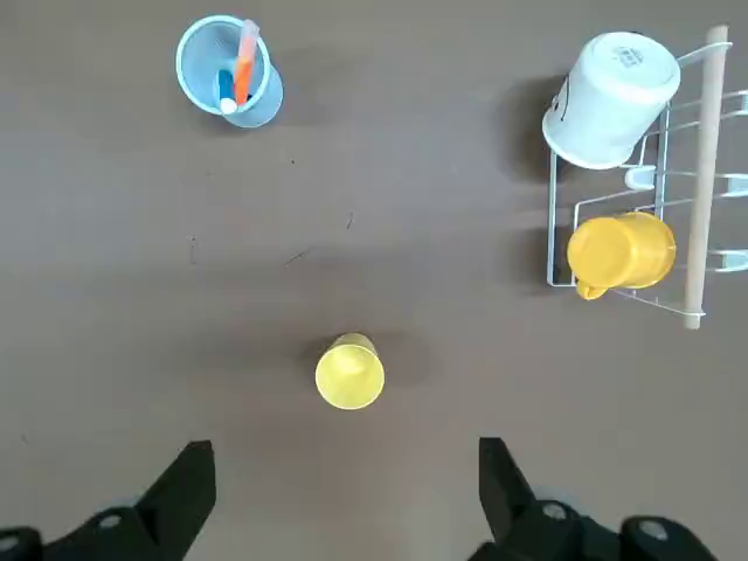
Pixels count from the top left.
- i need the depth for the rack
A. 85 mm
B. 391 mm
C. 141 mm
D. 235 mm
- B. 391 mm
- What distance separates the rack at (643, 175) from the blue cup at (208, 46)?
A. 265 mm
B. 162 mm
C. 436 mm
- C. 436 mm
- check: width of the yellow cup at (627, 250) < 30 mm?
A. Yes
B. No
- B. No
